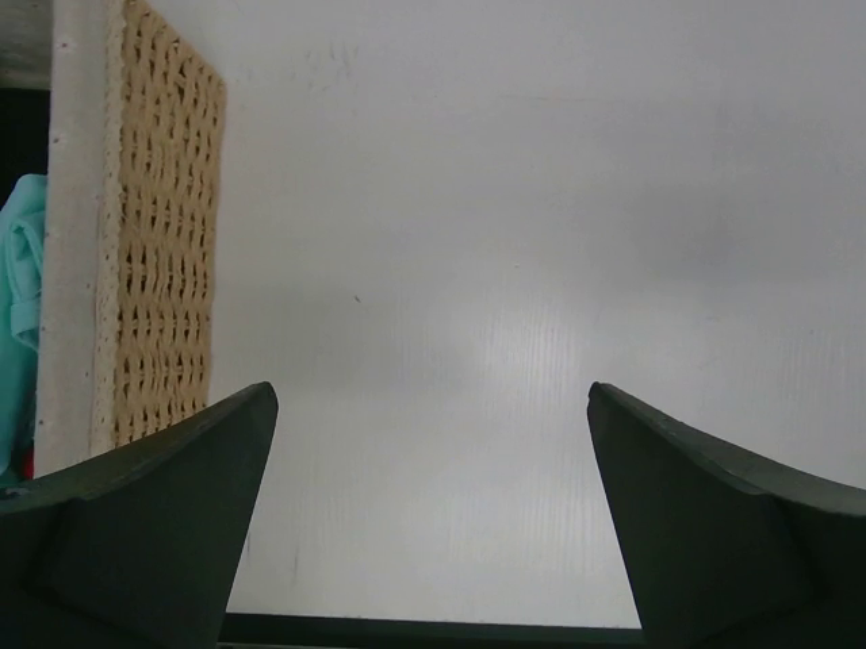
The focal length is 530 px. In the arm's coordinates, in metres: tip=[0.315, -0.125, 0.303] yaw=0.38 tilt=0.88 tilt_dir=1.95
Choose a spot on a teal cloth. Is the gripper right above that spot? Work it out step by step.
Teal cloth: at (22, 215)
Going straight down, the gripper lands at: (435, 349)
Gap right in the image ~ -0.203 m
Gap up in the image ~ 0.074 m
Image right, in the arm's axes = (cos(yaw), sin(yaw)) = (cos(0.38), sin(0.38)) = (0.929, 0.371)
Image up, in the arm's axes = (-sin(yaw), cos(yaw)) = (-0.371, 0.929)
Move = gap right * image right + gap up * image up = -0.203 * (0.929, 0.371) + 0.074 * (-0.371, 0.929) = (-0.216, -0.007) m
New position = tip + move = (0.315, -0.125) + (-0.216, -0.007) = (0.099, -0.132) m
Length of the move = sqrt((-0.216)**2 + (-0.007)**2) = 0.216 m
Lined up (within 0.02 m)? 0.216 >= 0.02, so no
